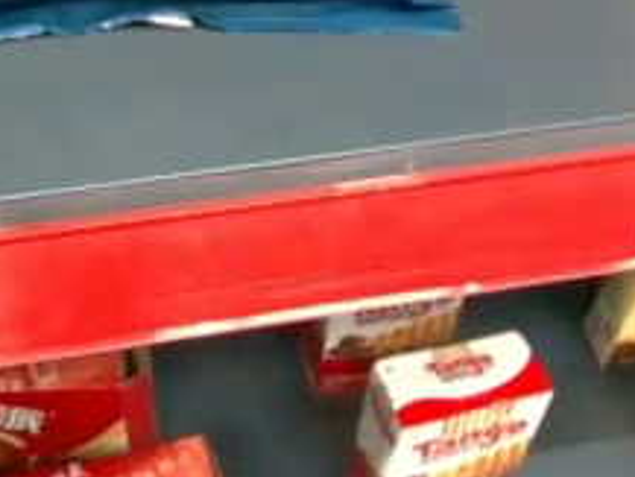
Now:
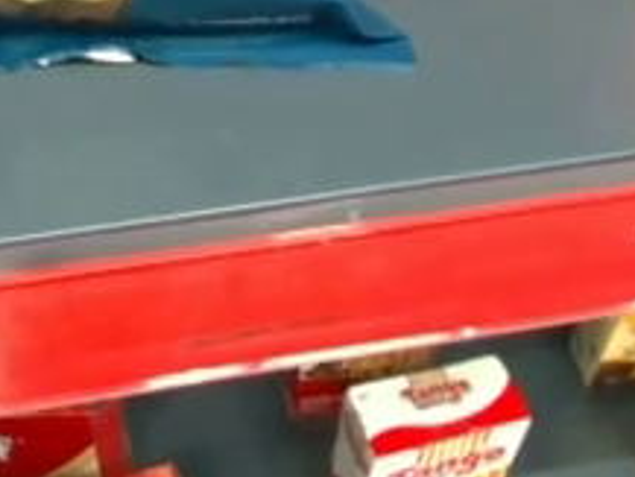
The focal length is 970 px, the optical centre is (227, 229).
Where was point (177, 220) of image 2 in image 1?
[242, 171]
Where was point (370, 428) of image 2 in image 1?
[396, 400]
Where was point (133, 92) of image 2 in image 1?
[189, 55]
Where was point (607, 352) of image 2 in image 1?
[622, 332]
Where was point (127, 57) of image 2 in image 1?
[186, 21]
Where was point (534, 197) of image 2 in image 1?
[577, 153]
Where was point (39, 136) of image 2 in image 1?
[106, 94]
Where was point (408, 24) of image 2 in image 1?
out of view
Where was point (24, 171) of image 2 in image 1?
[95, 125]
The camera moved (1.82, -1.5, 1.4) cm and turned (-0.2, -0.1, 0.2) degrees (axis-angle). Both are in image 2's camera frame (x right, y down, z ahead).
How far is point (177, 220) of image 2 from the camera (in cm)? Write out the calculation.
In image 1: (242, 171)
Lens distortion: small
Corrected for the turn = (242, 171) rotated by (0.2, 0.1, -0.2) degrees = (243, 168)
Disparity in x = 243 - 177 = 66 px
Pixels from centre = 243 - 227 = 16 px
Depth = (focal length · move right - pixels from centre · move ahead) / disparity = (970 · 1.82 - 16 · 1.4) / 66 = (1765.4 - 22.4) / 66 = 1743 / 66 = 26.4 cm
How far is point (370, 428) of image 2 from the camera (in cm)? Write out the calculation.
In image 1: (396, 400)
Lens distortion: small
Corrected for the turn = (396, 400) rotated by (0.2, 0.1, -0.2) degrees = (398, 396)
Disparity in y = 396 - 428 = -32 px
Pixels from centre = 396 - 229 = 167 px
Depth = (focal length · move down - pixels from centre · move ahead) / disparity = (970 · (-1.5) - 167 · 1.4) / (-32) = (-1455 - 233.8) / (-32) = -1688.8 / (-32) = 52.8 cm
